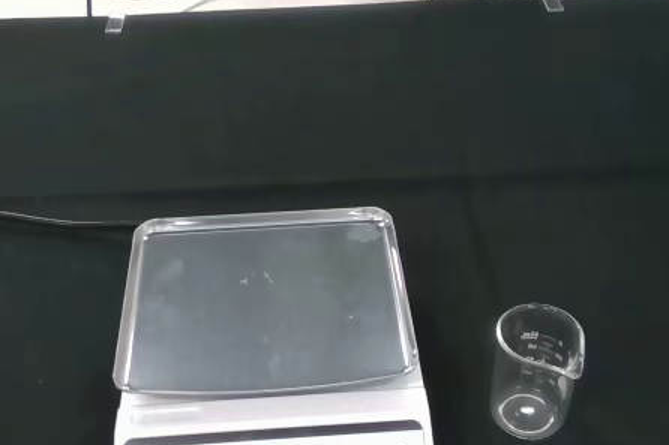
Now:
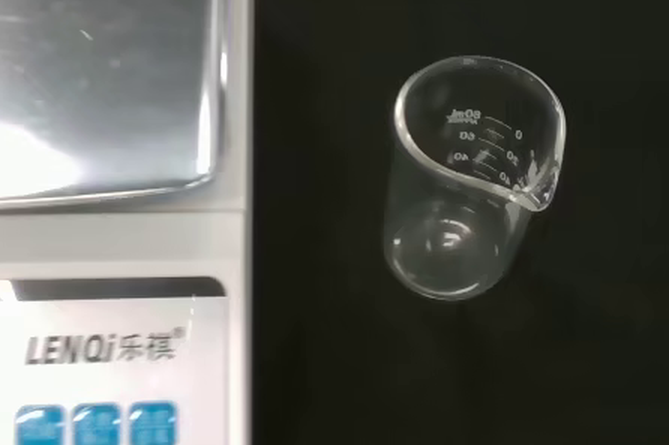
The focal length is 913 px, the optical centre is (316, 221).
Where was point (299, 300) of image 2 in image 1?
[448, 442]
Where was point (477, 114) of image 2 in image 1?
[537, 334]
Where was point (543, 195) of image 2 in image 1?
[577, 371]
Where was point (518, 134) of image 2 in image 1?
[560, 343]
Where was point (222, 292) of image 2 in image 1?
[420, 427]
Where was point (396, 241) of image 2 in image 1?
[501, 406]
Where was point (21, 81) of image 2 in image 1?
[305, 328]
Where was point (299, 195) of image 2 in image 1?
[438, 386]
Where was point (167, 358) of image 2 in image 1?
out of view
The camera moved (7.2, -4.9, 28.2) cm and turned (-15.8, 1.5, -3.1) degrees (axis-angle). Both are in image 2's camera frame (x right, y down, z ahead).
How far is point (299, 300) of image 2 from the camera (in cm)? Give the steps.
Same point in image 1: (448, 442)
Lens distortion: small
Without the rotation = (448, 442) rotated by (15.8, -1.5, 3.1) degrees = (415, 192)
Disparity in x = 415 − 299 = 116 px
Pixels from centre = 415 − 316 = 99 px
Depth = (focal length × move right − pixels from centre × move ahead) / disparity = (913 × 7.2 − 99 × 28.2) / 116 = (6573.6 − 2791.8) / 116 = 3781.8 / 116 = 32.6 cm
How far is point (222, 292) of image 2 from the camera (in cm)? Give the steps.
Same point in image 1: (420, 427)
Lens distortion: small
Without the rotation = (420, 427) rotated by (15.8, -1.5, 3.1) degrees = (389, 176)
Disparity in x = 389 − 222 = 167 px
Pixels from centre = 389 − 316 = 73 px
Depth = (focal length × move right − pixels from centre × move ahead) / disparity = (913 × 7.2 − 73 × 28.2) / 167 = (6573.6 − 2058.6) / 167 = 4515 / 167 = 27.0 cm
